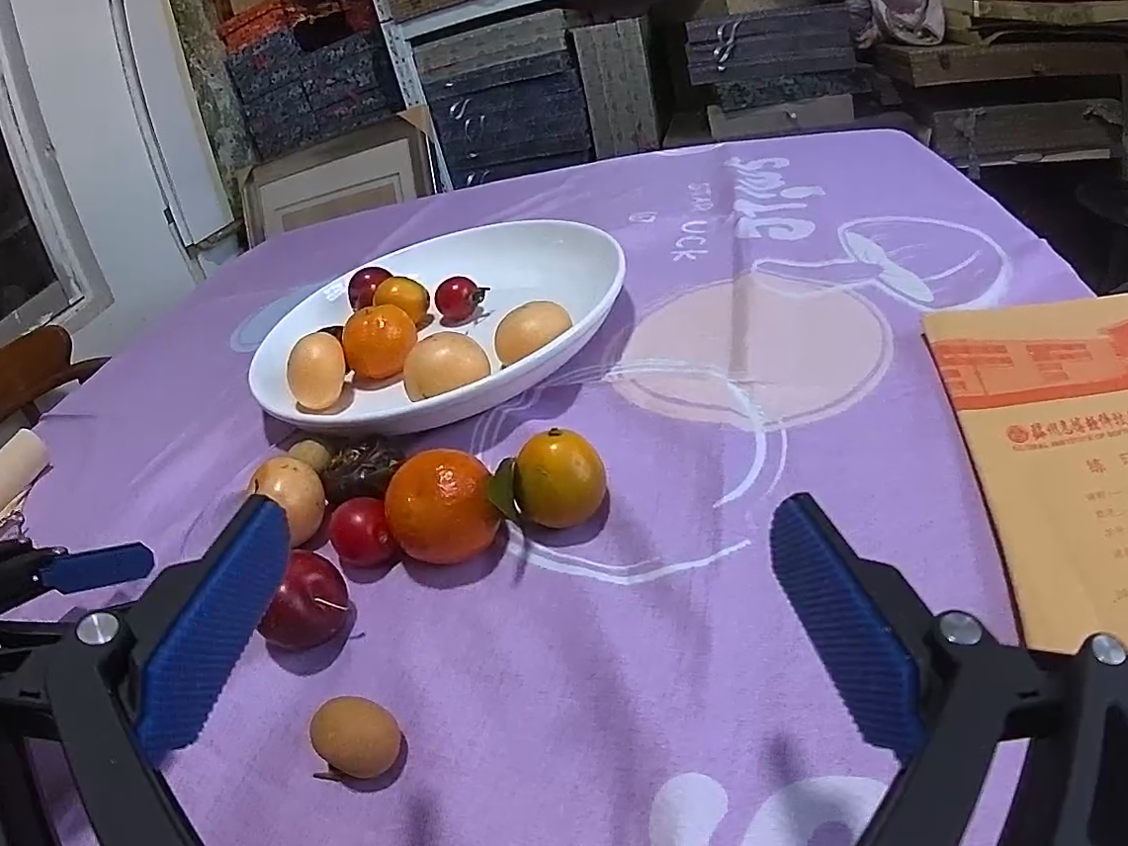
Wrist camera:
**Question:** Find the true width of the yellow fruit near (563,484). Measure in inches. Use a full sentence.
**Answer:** The estimated width of the yellow fruit near (563,484) is 1.4 in.

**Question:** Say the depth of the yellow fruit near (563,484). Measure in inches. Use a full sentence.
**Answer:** The yellow fruit near (563,484) is at a depth of 8.8 in.

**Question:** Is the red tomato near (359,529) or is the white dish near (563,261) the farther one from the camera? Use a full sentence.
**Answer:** Of the red tomato near (359,529) and the white dish near (563,261), the one farther from the camera is the white dish.

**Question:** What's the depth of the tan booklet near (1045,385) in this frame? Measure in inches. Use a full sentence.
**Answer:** The tan booklet near (1045,385) appears at a camera distance of 8.0 in.

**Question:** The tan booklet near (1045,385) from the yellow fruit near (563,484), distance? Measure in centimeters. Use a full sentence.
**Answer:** A straight line from the tan booklet near (1045,385) to the yellow fruit near (563,484) would be 22.9 cm long.

